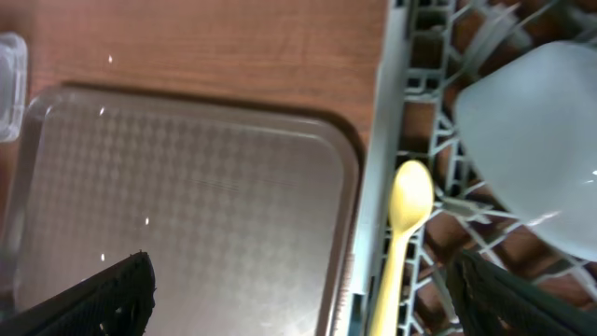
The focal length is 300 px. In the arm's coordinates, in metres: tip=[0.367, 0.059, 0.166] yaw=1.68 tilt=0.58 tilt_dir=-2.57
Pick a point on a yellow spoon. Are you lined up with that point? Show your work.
Yellow spoon: pixel (411, 197)
Going straight down, the gripper lands at: (353, 223)
Gap right in the image ≈ 0.046 m
Gap up in the image ≈ 0.023 m
Image right, in the arm's axes = (cos(yaw), sin(yaw)) = (cos(1.68), sin(1.68)) = (-0.109, 0.994)
Image up, in the arm's axes = (-sin(yaw), cos(yaw)) = (-0.994, -0.109)
Move = gap right × image right + gap up × image up = 0.046 × (-0.109, 0.994) + 0.023 × (-0.994, -0.109) = (-0.028, 0.043) m
Target = tip + move = (0.367, 0.059) + (-0.028, 0.043) = (0.339, 0.102) m
Distance to move = √((-0.028)² + 0.043²) = 0.051 m
Lined up (within 0.02 m)? 0.051 ≥ 0.02, so no
